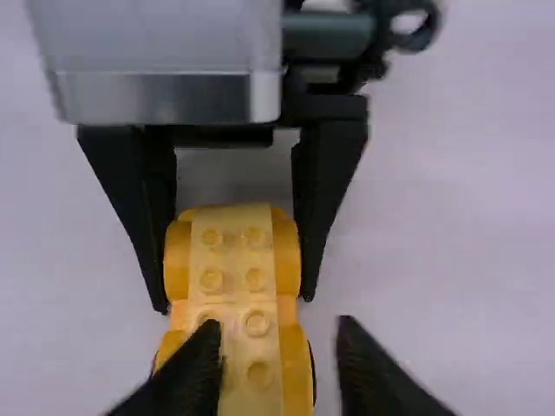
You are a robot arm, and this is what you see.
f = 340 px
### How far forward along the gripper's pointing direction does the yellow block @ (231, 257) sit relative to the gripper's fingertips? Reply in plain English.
The approach depth from the fingertips to the yellow block @ (231, 257) is about 3.7 cm.

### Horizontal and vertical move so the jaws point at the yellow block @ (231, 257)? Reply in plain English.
Aligning the claw with the yellow block @ (231, 257) in the tool frame takes 1.8 cm left and 0.2 cm up.

